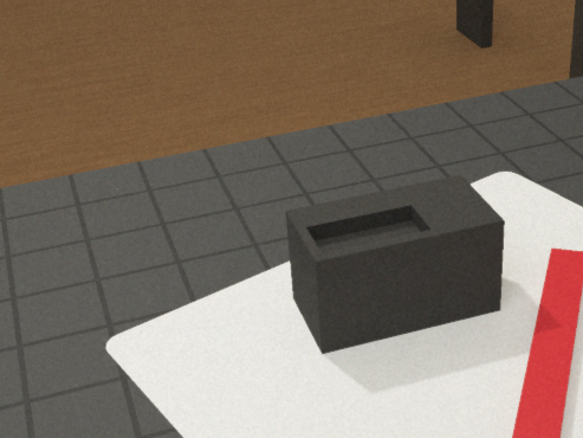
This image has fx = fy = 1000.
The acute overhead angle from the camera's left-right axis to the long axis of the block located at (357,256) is 16°.
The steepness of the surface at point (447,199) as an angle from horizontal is 0°.
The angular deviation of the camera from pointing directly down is 59°.
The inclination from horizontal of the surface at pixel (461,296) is 90°.
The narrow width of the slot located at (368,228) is 3.2 cm.
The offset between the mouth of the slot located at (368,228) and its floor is 1.1 cm.
